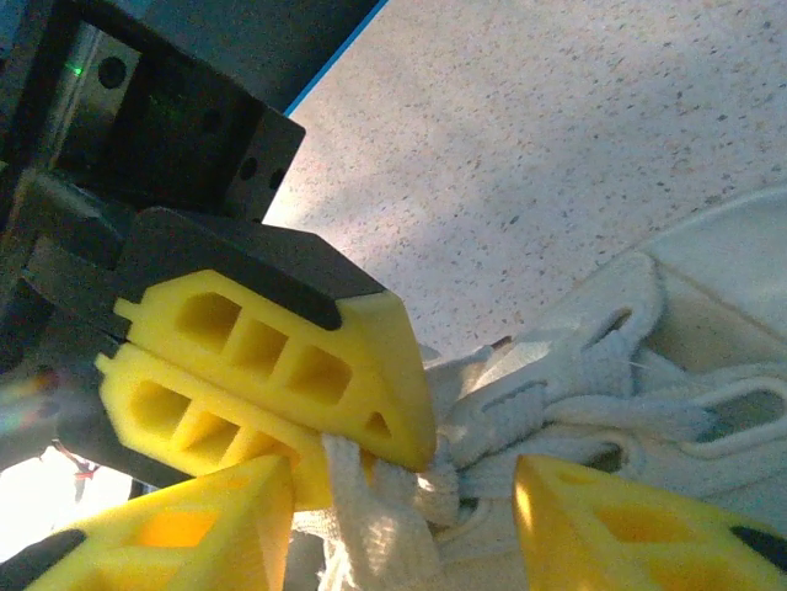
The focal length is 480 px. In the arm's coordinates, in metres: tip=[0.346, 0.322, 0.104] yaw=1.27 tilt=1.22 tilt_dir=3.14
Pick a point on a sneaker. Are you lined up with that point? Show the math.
Sneaker: at (648, 381)
Where the gripper would land if lowered straight down: (402, 479)
Gap right in the image ~ 0.042 m
Gap up in the image ~ 0.024 m
Image right, in the arm's axes = (cos(yaw), sin(yaw)) = (cos(1.27), sin(1.27)) = (0.296, 0.955)
Image up, in the arm's axes = (-sin(yaw), cos(yaw)) = (-0.955, 0.296)
Move = gap right * image right + gap up * image up = 0.042 * (0.296, 0.955) + 0.024 * (-0.955, 0.296) = (-0.010, 0.047) m
New position = tip + move = (0.346, 0.322) + (-0.010, 0.047) = (0.336, 0.369) m
Length of the move = sqrt((-0.010)**2 + 0.047**2) = 0.048 m
Lined up (within 0.02 m)? 0.048 >= 0.02, so no
